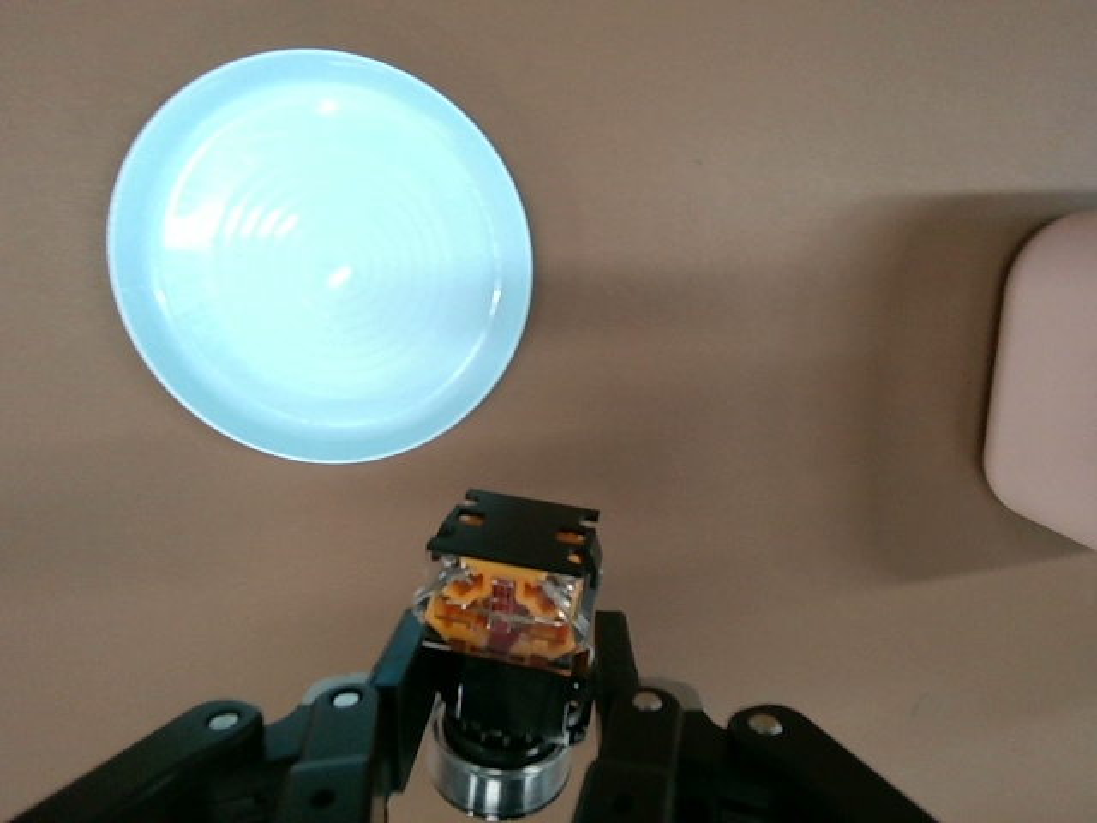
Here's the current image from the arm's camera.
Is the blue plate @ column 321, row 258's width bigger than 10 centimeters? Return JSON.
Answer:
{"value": true}
